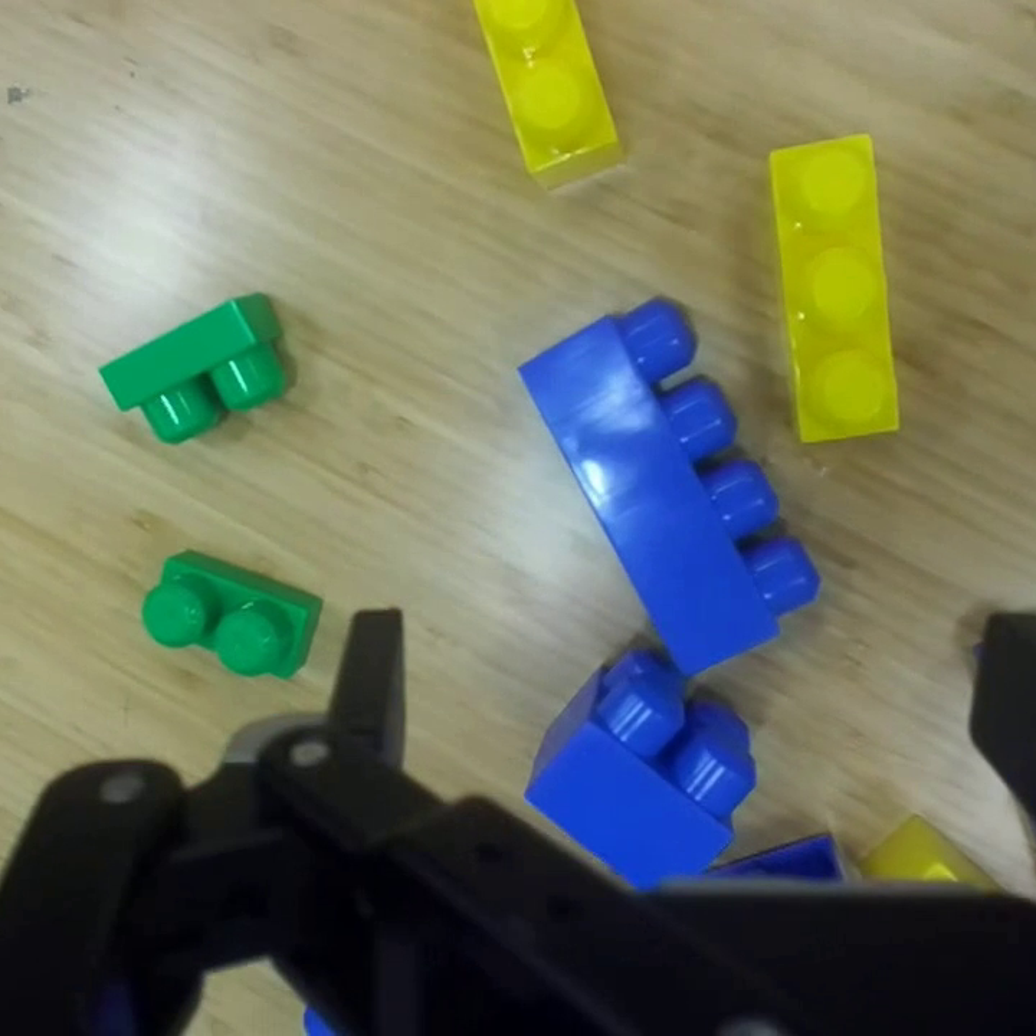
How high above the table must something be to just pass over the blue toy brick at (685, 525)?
Approx. 1.2 inches
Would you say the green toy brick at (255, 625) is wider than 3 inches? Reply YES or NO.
NO
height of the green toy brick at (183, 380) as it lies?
Approx. 1.1 inches
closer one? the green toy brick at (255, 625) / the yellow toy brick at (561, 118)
The yellow toy brick
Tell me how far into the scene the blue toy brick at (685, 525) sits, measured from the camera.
Approx. 14.6 inches
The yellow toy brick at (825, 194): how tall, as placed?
Approx. 2.3 inches
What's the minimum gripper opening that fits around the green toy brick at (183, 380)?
Approx. 1.5 inches
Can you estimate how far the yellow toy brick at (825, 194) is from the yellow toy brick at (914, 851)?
Approx. 9.2 inches
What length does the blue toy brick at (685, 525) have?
Approx. 5.0 inches
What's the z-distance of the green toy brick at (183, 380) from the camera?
Approx. 15.7 inches
